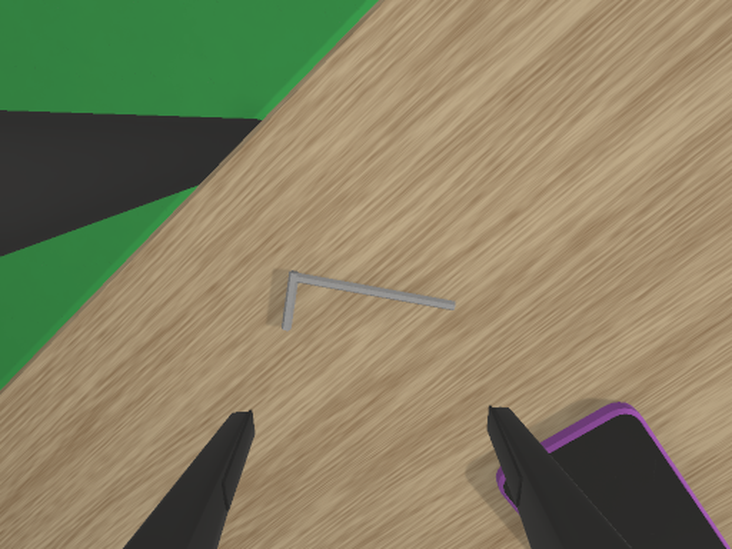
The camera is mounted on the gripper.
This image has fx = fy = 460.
The hex key located at (355,289) and the phone located at (629,481): distance?
16.3 centimetres
what depth is the phone located at (629,481) at
21.9 centimetres
What's the straight distance from point (12,50) over to point (243,382)?
107.2 centimetres
What's the range from the camera to the hex key located at (355,289)?
19.5 centimetres
distance camera point (699,173)
18.2 centimetres
